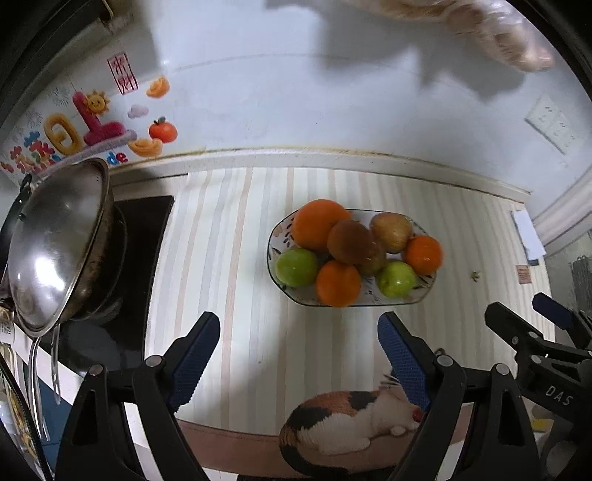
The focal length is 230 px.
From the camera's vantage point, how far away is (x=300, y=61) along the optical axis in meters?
0.233

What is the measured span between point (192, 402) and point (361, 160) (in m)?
0.521

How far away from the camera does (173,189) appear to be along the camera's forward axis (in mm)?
411

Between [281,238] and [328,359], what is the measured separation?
0.644 feet

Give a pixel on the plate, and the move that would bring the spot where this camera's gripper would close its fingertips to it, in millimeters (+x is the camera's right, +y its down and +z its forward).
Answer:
(426, 292), offset (203, 31, 182)

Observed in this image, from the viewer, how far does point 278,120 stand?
0.339m

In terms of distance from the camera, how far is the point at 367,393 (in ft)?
0.914

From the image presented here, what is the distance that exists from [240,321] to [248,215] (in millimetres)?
181

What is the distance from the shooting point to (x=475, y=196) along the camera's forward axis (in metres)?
0.432

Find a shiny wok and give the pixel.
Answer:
(55,244)

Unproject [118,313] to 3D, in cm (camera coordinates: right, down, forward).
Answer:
(-32.2, 11.3, 30.4)

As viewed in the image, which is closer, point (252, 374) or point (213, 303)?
point (252, 374)

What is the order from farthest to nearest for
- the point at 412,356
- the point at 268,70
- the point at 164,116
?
1. the point at 164,116
2. the point at 268,70
3. the point at 412,356

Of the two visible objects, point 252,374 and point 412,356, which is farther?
point 252,374

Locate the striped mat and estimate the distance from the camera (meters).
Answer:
(229,259), 0.357 meters

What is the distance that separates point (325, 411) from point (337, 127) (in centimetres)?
45.7

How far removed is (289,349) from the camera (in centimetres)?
30.6

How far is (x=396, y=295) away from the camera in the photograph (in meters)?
0.297

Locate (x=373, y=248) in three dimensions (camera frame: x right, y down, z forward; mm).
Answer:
(103, -3, 298)

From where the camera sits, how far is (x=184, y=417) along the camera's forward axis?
25.1cm
